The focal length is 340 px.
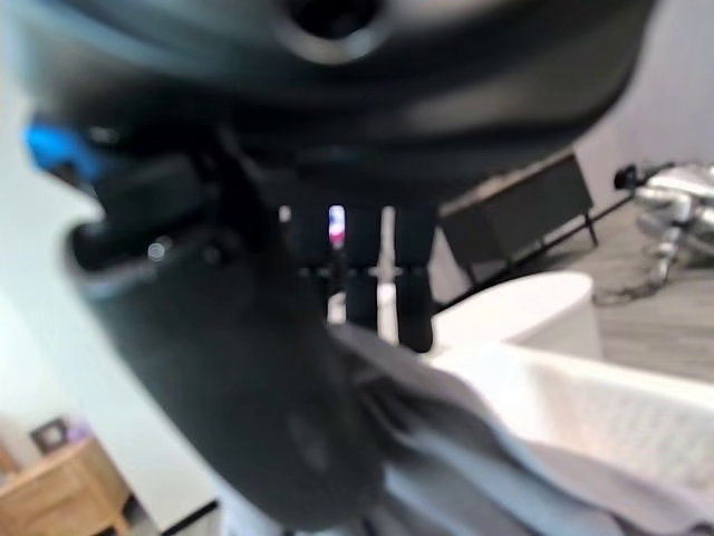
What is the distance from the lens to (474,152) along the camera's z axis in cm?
6.0

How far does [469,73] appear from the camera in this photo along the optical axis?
0.047 m

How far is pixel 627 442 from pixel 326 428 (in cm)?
20.3

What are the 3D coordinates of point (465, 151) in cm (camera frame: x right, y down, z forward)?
(2.0, -2.3, 6.0)

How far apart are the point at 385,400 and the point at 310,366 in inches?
1.21

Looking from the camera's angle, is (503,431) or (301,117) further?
(503,431)

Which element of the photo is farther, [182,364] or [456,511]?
[456,511]

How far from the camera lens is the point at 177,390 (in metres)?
0.066

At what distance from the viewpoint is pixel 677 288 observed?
109.3cm

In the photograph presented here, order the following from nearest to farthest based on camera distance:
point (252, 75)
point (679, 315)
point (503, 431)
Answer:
point (252, 75)
point (503, 431)
point (679, 315)

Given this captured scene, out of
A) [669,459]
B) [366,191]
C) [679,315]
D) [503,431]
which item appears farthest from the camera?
[679,315]

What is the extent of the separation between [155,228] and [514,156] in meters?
0.065

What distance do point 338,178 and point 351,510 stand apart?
3.02 inches

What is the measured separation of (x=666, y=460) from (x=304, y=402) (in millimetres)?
206

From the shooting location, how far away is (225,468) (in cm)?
7.0

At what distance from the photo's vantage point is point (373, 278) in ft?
0.419

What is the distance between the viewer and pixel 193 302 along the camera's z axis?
0.058 m

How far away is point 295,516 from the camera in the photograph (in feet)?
0.255

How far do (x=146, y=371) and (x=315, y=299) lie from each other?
3.5 cm

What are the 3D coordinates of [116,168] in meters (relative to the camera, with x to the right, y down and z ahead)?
(-0.038, -0.018, 0.053)

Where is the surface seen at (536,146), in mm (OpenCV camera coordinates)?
(33, -24, 61)

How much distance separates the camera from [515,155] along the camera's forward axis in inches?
2.46
